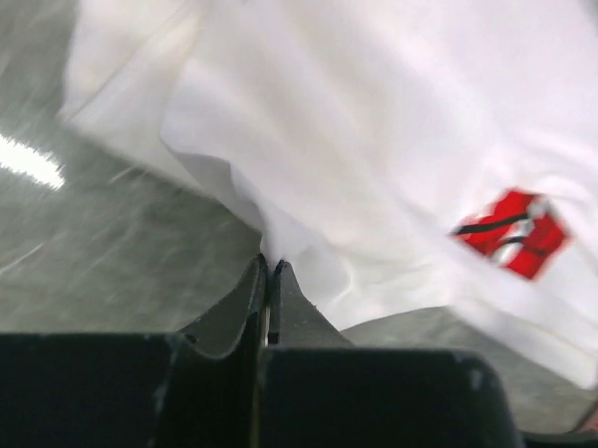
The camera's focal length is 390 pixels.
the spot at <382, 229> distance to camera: 0.268 metres
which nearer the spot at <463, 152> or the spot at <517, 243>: the spot at <463, 152>
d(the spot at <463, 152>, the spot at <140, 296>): 0.241 metres
